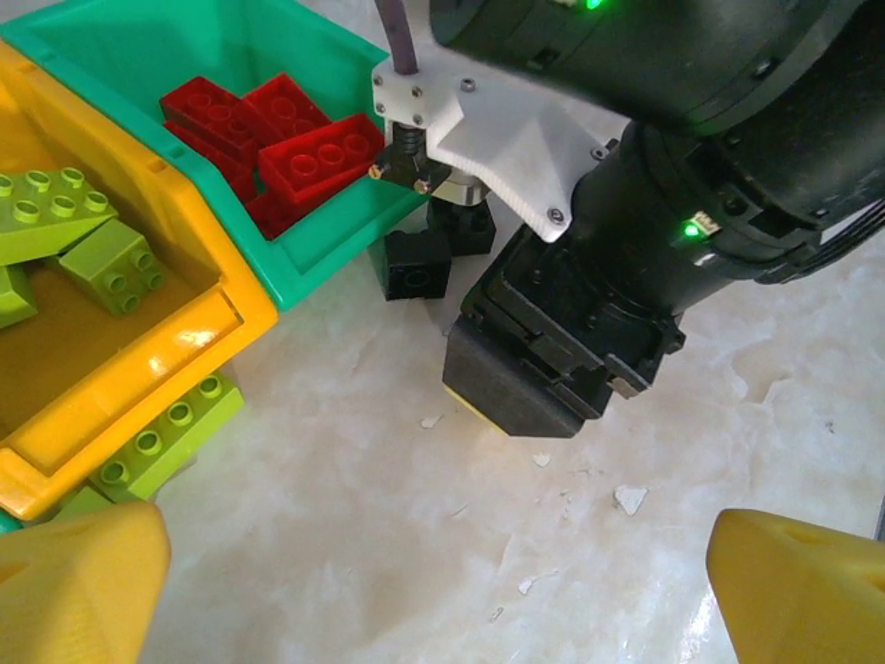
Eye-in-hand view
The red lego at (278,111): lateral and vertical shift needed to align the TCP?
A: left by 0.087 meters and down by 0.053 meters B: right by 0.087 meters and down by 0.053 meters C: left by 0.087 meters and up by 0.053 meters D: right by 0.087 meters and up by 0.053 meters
C
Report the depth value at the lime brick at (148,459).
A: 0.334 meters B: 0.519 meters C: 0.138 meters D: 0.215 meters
D
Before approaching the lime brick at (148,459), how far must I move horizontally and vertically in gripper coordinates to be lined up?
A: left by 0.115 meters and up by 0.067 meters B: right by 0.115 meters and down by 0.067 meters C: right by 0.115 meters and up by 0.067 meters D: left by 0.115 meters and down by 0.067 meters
D
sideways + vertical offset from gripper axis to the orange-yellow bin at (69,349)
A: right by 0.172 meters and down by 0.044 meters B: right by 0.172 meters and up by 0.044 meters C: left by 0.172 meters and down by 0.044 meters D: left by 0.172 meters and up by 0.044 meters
C
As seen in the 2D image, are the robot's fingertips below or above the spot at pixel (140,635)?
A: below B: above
B
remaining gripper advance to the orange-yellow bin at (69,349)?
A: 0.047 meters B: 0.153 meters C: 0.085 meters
B
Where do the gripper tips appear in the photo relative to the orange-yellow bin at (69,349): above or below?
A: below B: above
A
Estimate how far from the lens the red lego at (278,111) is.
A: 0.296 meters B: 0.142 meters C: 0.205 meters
A
